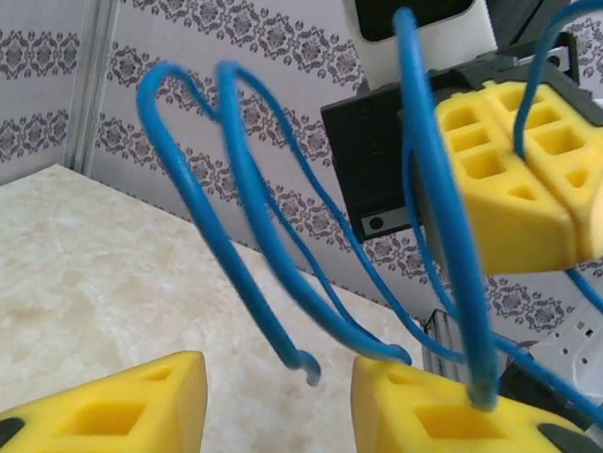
For this image, determine the depth of pixel x=188, y=227. (in mm)
=> around 775 mm
How much deeper does pixel x=215, y=379 sit in the image than pixel x=95, y=386? (in mm)
=> around 435 mm
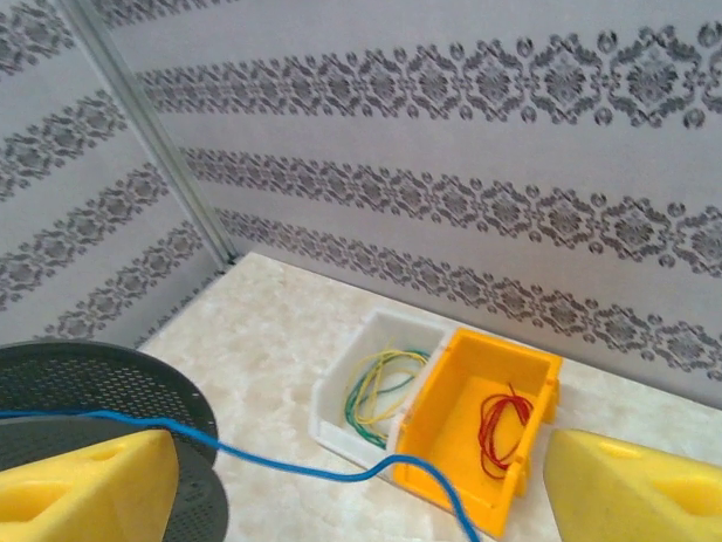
For this image, determine the depth of pixel x=329, y=513. (in mm)
=> around 502 mm
How much deeper does pixel x=303, y=261 sit in the image than pixel x=470, y=275? (in mm)
=> around 253 mm
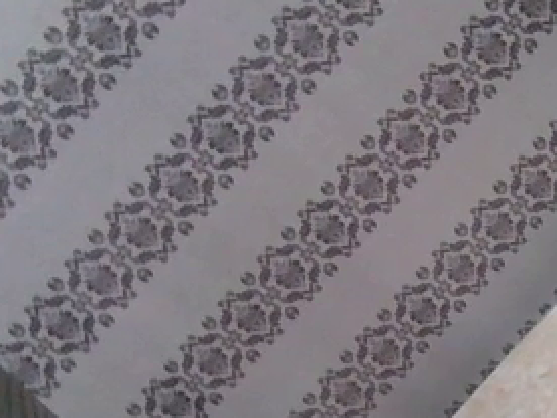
For this image, determine the depth of pixel x=539, y=194. (in mm)
=> around 816 mm
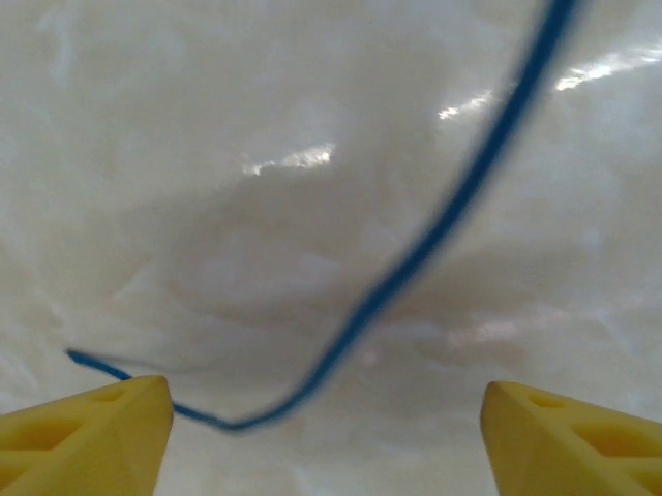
For this image, determine the depth of pixel x=37, y=33. (in mm)
=> around 99 mm
